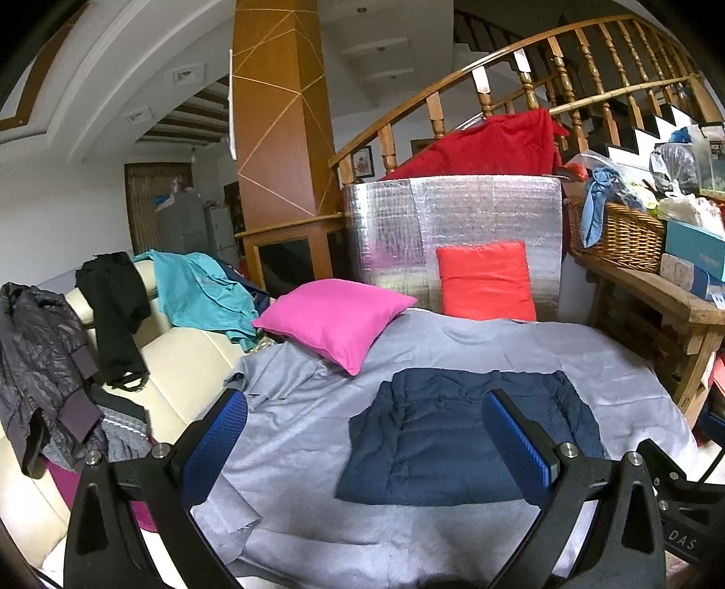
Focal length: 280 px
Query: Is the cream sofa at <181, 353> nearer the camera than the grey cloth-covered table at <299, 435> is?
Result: no
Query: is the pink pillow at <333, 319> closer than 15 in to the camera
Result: no
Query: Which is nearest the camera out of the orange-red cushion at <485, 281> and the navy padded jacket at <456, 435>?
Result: navy padded jacket
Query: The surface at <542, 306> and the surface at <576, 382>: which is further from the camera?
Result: surface at <542, 306>
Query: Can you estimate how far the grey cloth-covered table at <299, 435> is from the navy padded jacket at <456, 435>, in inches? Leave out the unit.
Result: 13.4
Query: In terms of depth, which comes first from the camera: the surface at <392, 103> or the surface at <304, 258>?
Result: surface at <304, 258>
